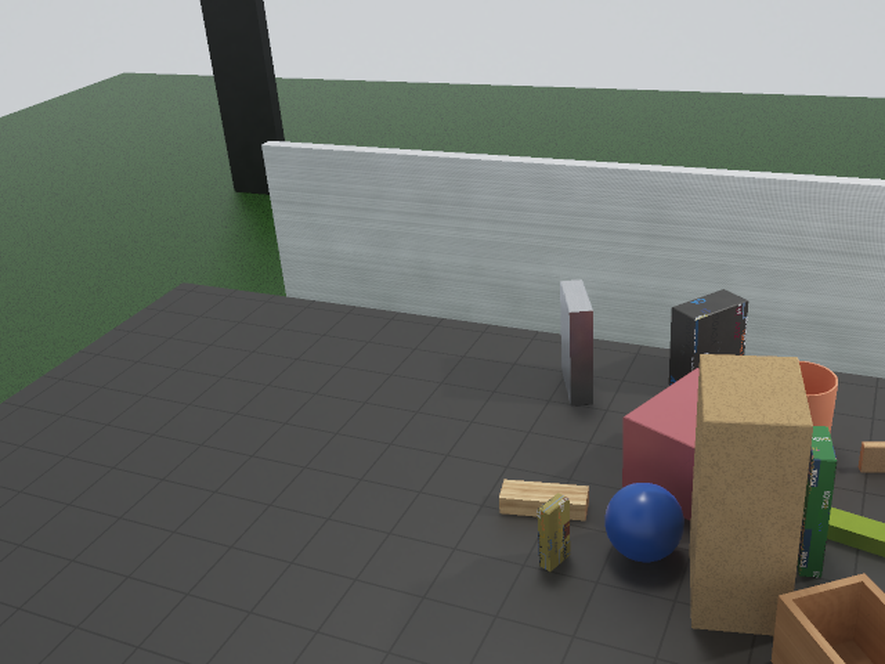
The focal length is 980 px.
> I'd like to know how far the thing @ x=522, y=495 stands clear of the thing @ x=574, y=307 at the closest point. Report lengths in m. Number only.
0.14
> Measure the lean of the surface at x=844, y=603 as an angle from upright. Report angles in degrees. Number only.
0
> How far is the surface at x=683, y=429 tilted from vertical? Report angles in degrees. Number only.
90
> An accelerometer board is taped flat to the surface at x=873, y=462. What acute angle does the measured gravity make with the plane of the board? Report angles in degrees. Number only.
0
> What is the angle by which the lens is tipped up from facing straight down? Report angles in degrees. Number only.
62
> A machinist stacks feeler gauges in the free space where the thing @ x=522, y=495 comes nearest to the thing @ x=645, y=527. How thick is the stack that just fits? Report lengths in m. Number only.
0.03
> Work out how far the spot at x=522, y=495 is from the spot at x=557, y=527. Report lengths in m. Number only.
0.07
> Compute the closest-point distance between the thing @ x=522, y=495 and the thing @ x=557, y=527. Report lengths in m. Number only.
0.04
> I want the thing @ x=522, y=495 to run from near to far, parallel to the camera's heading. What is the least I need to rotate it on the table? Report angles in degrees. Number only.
75
